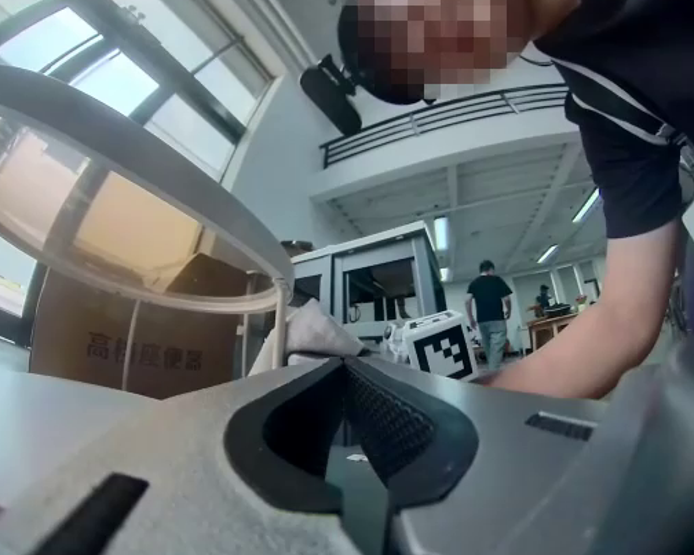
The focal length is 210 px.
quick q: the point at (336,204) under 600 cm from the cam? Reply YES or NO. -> YES
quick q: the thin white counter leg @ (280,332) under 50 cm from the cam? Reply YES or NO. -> YES
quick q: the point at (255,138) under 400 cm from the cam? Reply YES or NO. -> YES
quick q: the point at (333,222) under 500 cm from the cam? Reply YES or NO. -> YES
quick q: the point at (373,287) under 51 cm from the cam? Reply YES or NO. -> NO
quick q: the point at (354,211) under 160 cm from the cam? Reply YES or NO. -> NO
